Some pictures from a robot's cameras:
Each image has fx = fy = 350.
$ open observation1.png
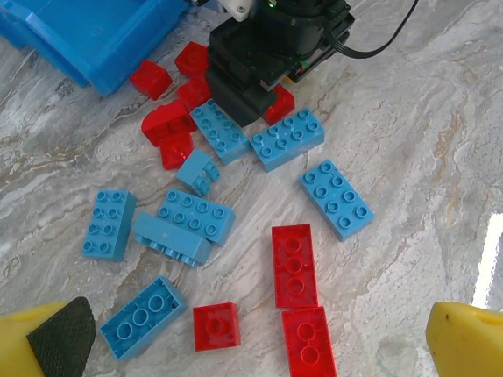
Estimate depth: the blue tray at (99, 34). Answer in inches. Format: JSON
{"value_in": 17.1}
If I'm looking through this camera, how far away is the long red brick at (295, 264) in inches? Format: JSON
{"value_in": 10.7}
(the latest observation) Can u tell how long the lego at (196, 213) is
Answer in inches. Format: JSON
{"value_in": 2.6}
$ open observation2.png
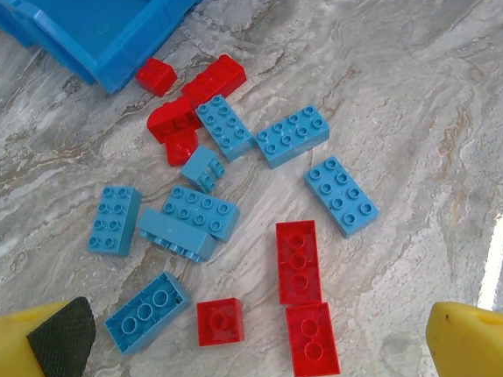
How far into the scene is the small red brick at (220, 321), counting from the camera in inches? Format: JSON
{"value_in": 10.4}
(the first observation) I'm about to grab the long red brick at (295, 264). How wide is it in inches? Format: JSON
{"value_in": 1.2}
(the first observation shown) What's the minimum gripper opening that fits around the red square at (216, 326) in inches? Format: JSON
{"value_in": 1.3}
